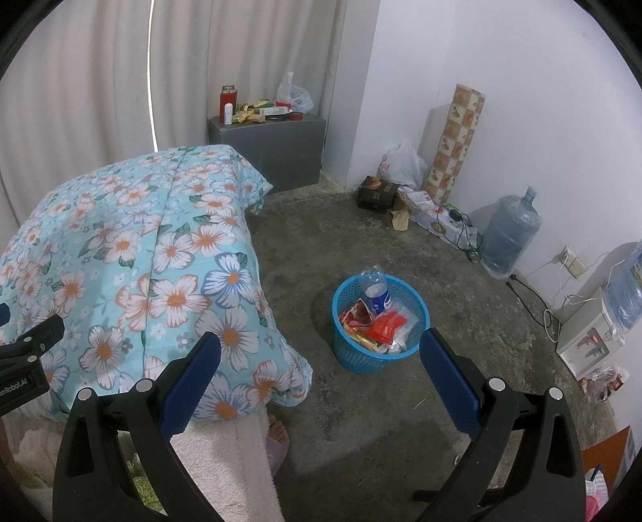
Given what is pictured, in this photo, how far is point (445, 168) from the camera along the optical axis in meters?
1.173

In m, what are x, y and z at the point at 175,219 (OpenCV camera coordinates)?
(-0.214, -0.070, 0.319)

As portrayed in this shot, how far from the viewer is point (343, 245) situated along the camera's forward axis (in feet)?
3.536

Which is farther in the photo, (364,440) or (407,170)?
(407,170)

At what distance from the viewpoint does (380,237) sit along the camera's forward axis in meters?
1.149

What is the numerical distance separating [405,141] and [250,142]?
0.936 meters

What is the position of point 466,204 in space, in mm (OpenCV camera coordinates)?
(907, -381, 1298)

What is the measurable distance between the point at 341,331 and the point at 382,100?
1.203 m

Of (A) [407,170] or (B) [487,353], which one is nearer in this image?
(B) [487,353]

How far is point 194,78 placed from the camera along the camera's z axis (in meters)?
0.809

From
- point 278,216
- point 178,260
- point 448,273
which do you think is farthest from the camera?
point 278,216

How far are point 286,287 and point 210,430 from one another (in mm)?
704

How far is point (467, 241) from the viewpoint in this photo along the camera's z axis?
1124 millimetres

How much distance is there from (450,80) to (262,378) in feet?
5.663

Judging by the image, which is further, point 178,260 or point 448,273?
point 448,273

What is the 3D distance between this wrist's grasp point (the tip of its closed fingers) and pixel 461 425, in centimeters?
8.5

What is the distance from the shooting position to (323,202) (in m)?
1.300

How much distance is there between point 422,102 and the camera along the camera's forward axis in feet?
3.864

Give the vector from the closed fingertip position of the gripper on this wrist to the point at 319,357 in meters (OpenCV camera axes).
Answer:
(0.002, 0.238, 0.578)

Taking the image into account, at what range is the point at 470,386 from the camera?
6.5cm

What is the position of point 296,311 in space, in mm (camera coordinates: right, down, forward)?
(-75, 152, 816)

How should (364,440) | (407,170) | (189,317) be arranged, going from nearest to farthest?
(189,317), (364,440), (407,170)

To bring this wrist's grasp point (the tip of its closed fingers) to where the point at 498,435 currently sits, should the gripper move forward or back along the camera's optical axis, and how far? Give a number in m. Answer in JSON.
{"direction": "back", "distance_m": 0.088}

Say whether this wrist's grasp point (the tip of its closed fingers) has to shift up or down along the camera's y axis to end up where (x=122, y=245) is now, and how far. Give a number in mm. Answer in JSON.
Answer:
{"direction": "up", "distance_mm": 65}

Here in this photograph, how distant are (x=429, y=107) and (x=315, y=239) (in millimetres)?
1166

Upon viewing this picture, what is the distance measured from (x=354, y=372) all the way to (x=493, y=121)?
1.424 meters

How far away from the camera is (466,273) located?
104.6 centimetres
